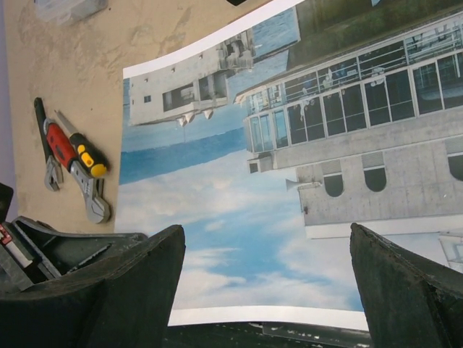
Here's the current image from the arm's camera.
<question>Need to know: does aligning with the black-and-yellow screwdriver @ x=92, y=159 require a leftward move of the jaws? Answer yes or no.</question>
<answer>Yes</answer>
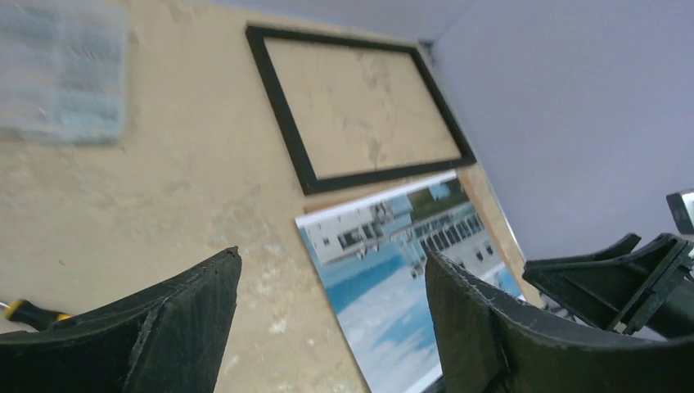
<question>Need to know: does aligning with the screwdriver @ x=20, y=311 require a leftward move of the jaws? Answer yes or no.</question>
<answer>Yes</answer>
